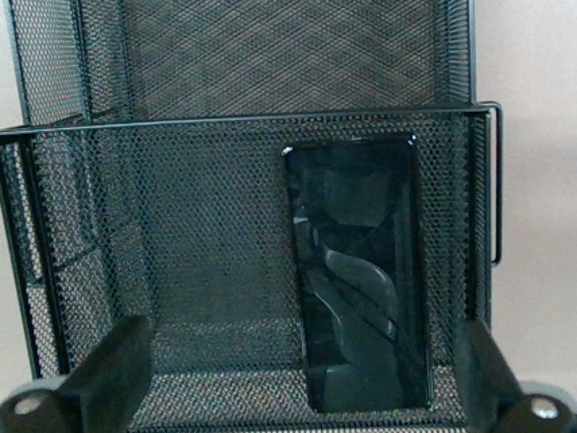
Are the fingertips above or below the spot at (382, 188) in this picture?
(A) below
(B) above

A

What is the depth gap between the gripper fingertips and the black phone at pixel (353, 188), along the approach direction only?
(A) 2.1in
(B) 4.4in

B

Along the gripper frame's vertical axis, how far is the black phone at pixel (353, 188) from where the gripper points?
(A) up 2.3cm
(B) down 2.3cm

A

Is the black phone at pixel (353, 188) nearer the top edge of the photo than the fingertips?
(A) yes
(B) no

A

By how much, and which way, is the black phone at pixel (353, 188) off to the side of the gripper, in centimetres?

Right 1.7cm.

